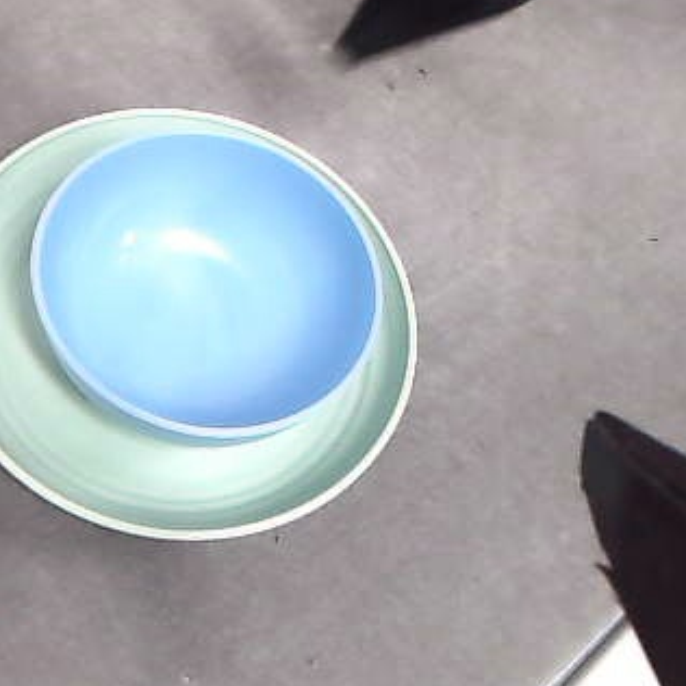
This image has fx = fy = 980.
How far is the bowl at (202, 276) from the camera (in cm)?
39.5
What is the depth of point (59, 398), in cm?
38.4
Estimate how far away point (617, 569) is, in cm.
11.1
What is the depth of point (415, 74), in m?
0.541
